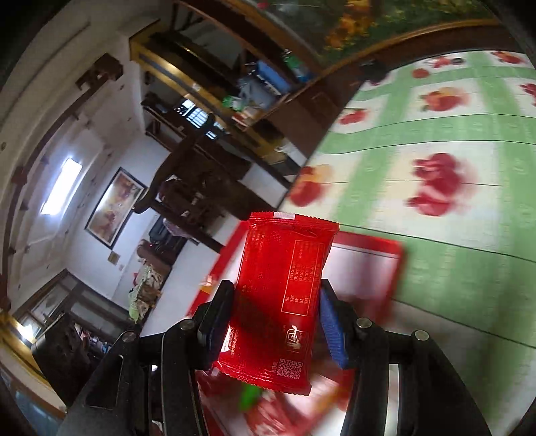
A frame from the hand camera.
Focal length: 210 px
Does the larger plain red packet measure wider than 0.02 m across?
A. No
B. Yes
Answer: B. Yes
